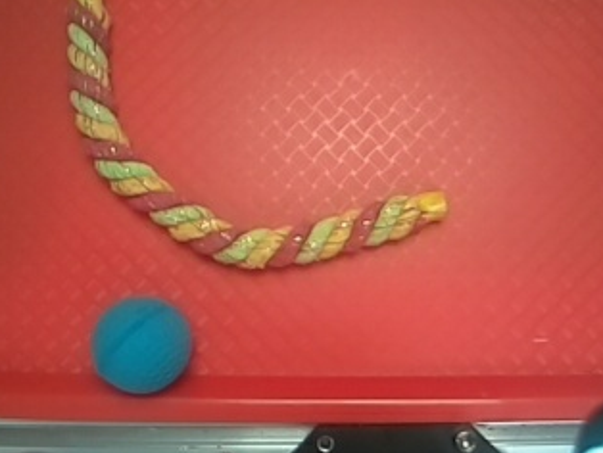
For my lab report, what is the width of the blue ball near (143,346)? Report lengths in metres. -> Looks like 0.039 m.
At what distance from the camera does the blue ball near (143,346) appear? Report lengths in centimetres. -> It's roughly 24.5 cm from the lens.
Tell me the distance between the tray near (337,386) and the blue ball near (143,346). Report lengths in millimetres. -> I get 83 mm.
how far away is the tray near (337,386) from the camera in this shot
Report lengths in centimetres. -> 27.4 cm or so.
